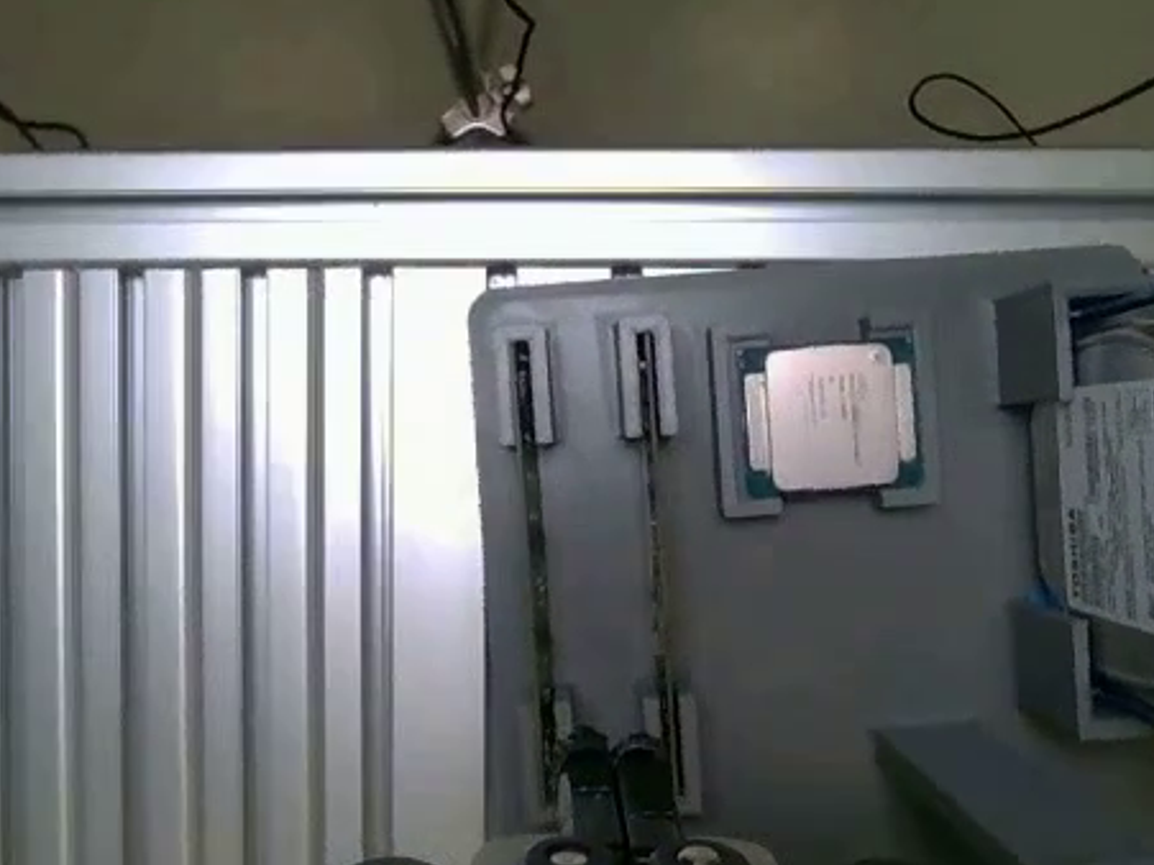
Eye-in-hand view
Operator: A hand reaching in from which edge of the photo is less likely to knock the square silver processor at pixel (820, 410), right or left?
a. left b. right
Robot: a
Operator: Starting from the middle of the photo, should the arm slide right or left to avoid the square silver processor?
a. left b. right
Robot: a
